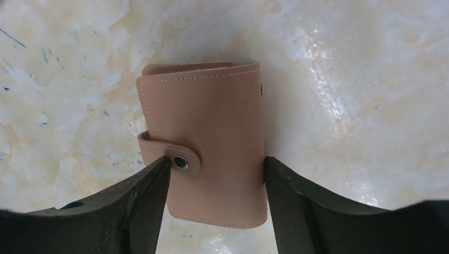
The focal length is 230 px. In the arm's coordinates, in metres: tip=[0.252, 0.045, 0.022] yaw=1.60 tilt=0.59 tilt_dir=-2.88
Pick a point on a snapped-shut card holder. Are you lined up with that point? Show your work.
Snapped-shut card holder: at (212, 127)
Going straight down, the gripper lands at: (218, 160)
Gap right in the picture ≈ -0.001 m
Gap up in the picture ≈ 0.027 m
Picture right, in the arm's axes = (cos(yaw), sin(yaw)) = (cos(1.60), sin(1.60)) = (-0.029, 1.000)
Picture up, in the arm's axes = (-sin(yaw), cos(yaw)) = (-1.000, -0.029)
Move = gap right · picture right + gap up · picture up = -0.001 · (-0.029, 1.000) + 0.027 · (-1.000, -0.029) = (-0.027, -0.002) m
Goal = tip + move = (0.252, 0.045) + (-0.027, -0.002) = (0.225, 0.043) m
Length of the move = √((-0.027)² + (-0.002)²) = 0.027 m
Lined up (within 0.02 m)? 0.027 ≥ 0.02, so no
